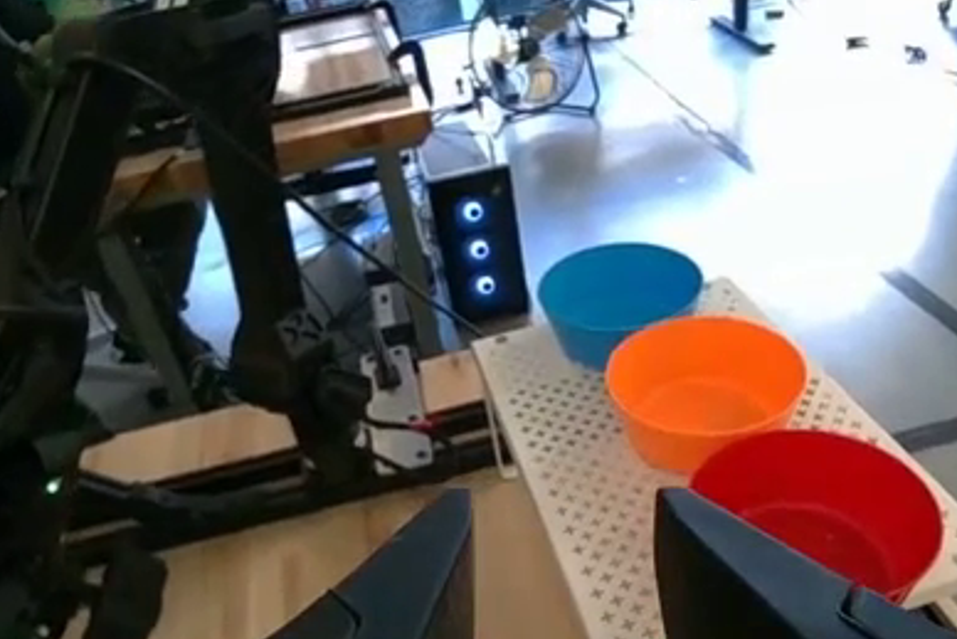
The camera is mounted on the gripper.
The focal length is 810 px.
camera to the white perforated rack seen at 583,489 distance pls

approx. 48.6 cm

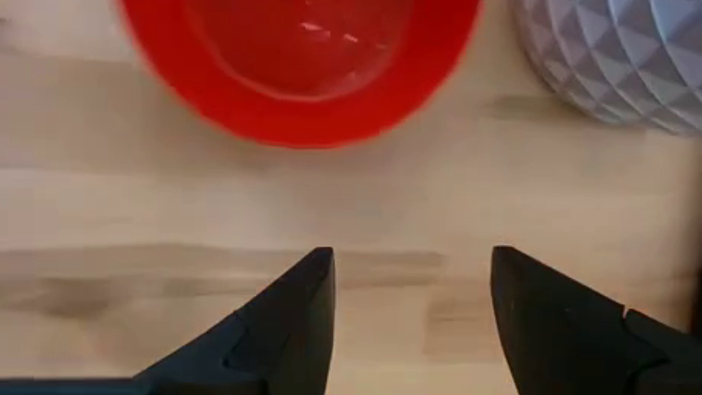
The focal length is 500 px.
camera to the white faceted pot seen at 681,20 distance pls

approx. 13.4 cm

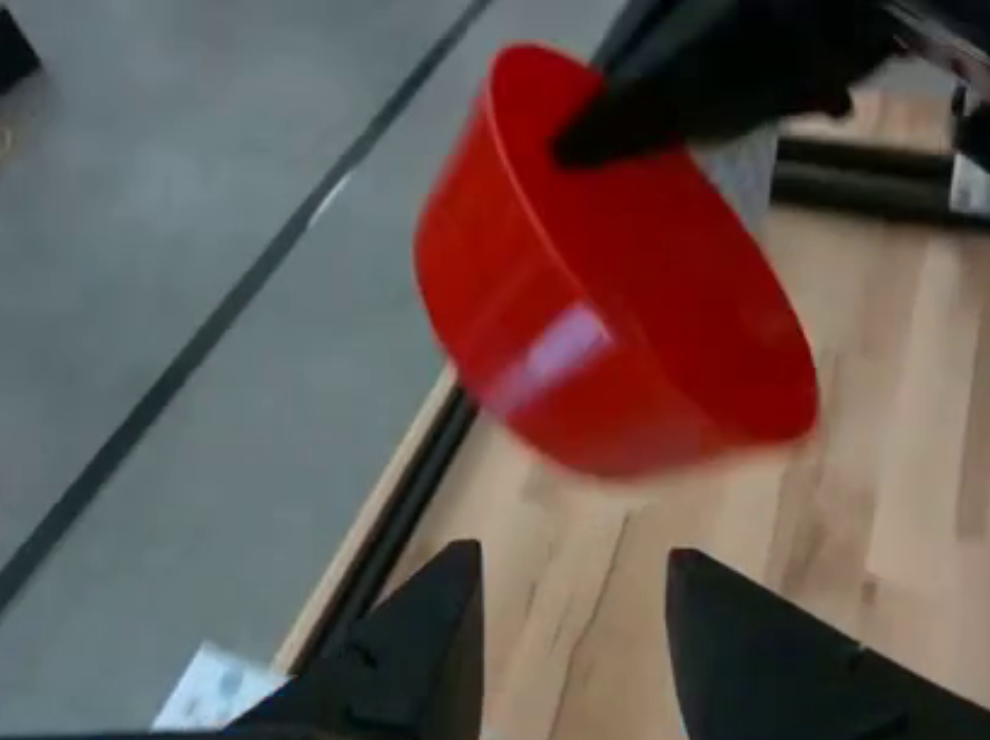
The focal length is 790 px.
camera to the held red bowl seen at 616,267 distance pls

approx. 23.5 cm

